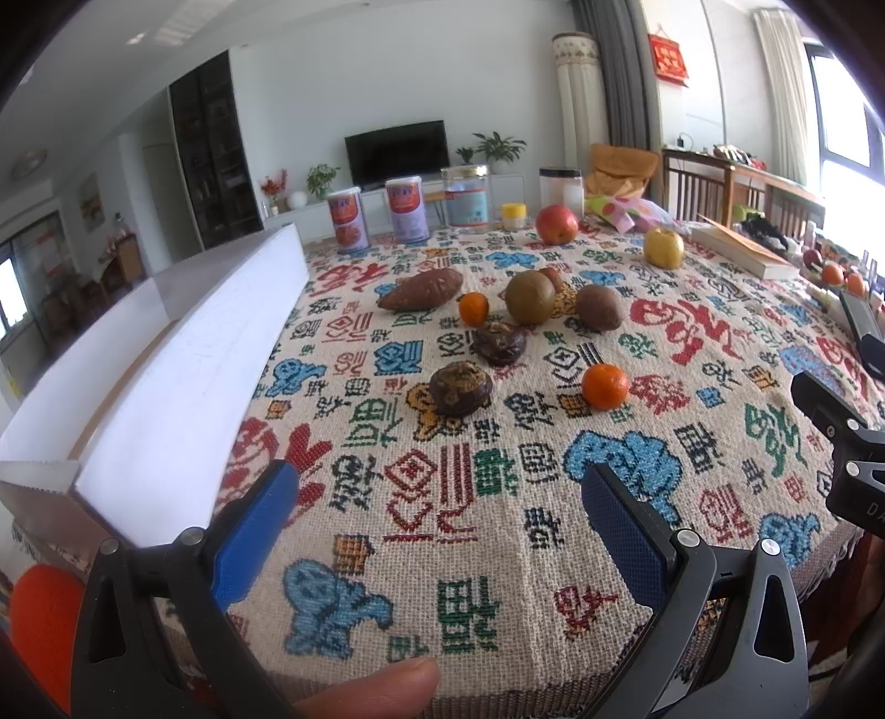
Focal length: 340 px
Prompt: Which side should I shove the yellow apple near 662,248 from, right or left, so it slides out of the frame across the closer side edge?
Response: Left.

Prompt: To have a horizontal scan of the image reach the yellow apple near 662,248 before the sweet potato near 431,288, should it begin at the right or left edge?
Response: Right.

